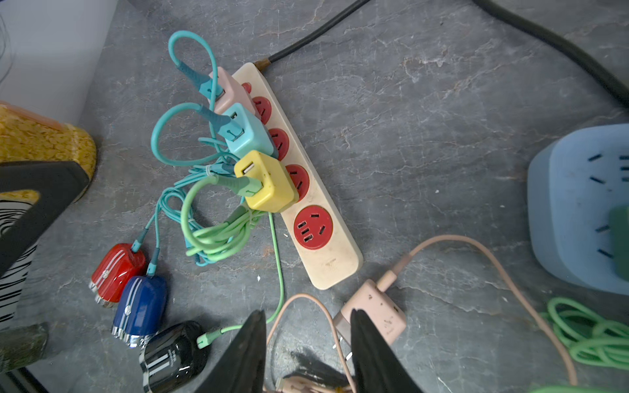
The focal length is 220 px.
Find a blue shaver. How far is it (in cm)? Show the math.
Location: (142, 305)
Opposite edges: (117, 305), (162, 316)
Apparent size = sqrt((162 - 117)**2 + (316 - 305)**2) = 46 px
True size ~ 5.2 cm
Depth = focal length * true size / apparent size = 220 * 5.2 / 46 = 24.9 cm
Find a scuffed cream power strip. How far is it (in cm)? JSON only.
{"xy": [332, 262], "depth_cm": 18.7}
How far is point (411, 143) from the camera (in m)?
0.21
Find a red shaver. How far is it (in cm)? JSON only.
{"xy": [118, 269], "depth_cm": 27.6}
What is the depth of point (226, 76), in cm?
19.7
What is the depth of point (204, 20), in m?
0.35
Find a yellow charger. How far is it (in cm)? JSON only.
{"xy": [269, 185], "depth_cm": 16.1}
